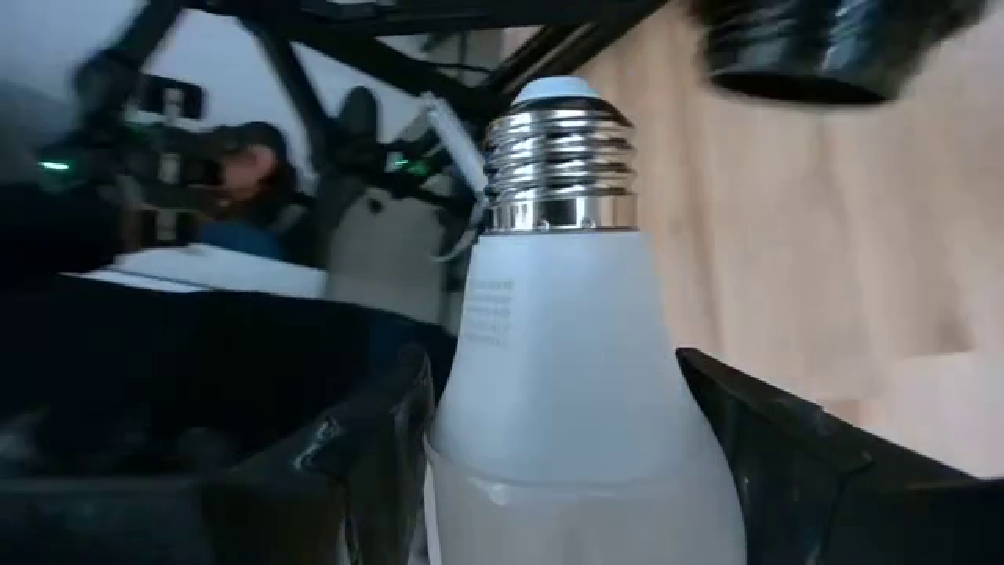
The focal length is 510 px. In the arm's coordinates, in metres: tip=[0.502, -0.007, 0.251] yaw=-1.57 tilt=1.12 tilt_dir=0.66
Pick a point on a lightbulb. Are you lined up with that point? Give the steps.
Lightbulb: at (557, 361)
Going straight down, the gripper lands at: (933, 454)
Offset right in the picture ≈ 0.021 m, after correcting for the viewing angle (in raw pixels, the point is left of the landing spot)
Offset up in the picture ≈ -0.006 m, after correcting for the viewing angle (in raw pixels, the point is above the landing spot)
Picture right, in the arm's axes = (cos(yaw), sin(yaw)) = (cos(-1.57), sin(-1.57)) = (0.001, -1.000)
Picture up, in the arm's axes = (-sin(yaw), cos(yaw)) = (1.000, 0.001)
Move = offset right * picture right + offset up * picture up = 0.021 * (0.001, -1.000) + (-0.006) * (1.000, 0.001) = (-0.006, -0.021) m
Goal = tip + move = (0.502, -0.007) + (-0.006, -0.021) = (0.496, -0.028) m
Distance to move = sqrt((-0.006)^2 + (-0.021)^2) = 0.022 m
Lined up (within 0.02 m)? 0.022 >= 0.02, so no
